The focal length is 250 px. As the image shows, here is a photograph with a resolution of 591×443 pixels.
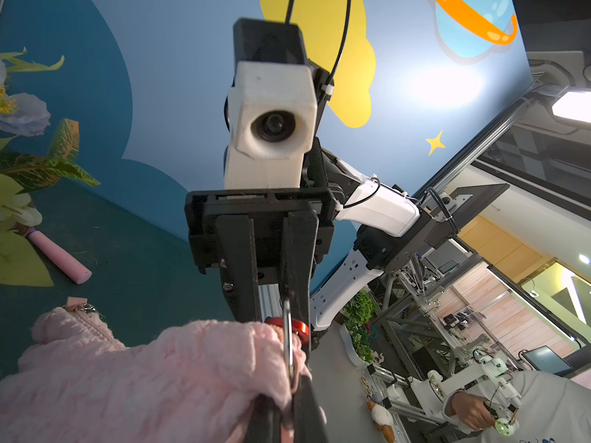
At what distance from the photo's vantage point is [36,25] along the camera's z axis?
43.7cm

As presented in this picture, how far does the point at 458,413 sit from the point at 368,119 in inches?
34.30

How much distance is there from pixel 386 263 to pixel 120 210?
588mm

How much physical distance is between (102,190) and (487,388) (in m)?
1.185

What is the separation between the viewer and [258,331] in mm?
102

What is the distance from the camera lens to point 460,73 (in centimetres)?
65.2

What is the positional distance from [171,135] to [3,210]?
384 millimetres

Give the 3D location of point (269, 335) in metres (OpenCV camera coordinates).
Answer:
(-0.011, 0.045, 0.101)

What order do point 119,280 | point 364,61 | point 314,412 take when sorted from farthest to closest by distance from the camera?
point 364,61 > point 119,280 > point 314,412

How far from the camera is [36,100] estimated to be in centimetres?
23.1

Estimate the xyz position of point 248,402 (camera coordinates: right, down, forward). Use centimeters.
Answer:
(-1.8, 6.4, 8.9)

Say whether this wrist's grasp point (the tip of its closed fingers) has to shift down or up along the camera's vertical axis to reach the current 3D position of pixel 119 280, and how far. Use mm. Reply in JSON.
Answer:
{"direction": "down", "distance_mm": 45}

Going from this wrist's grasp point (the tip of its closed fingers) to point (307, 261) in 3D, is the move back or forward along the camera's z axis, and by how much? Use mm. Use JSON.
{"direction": "forward", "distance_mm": 68}

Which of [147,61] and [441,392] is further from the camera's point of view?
[441,392]

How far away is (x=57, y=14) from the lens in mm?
438

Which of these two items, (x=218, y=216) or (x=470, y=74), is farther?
(x=470, y=74)

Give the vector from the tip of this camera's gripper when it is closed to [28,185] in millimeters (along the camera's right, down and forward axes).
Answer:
(-252, -88, 140)

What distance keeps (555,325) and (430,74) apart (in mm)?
2168

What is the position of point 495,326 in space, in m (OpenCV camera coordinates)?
(1.576, 0.779, 1.936)

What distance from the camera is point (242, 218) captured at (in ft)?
0.523

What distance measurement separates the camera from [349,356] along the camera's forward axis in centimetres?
79.4

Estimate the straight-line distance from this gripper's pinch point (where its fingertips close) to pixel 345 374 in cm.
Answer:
75.2

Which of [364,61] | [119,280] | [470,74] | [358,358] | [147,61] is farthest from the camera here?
[358,358]

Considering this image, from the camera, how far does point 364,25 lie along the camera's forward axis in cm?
56.0

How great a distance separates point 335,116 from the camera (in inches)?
25.10

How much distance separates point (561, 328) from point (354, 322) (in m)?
1.944

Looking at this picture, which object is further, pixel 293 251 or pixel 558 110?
pixel 558 110
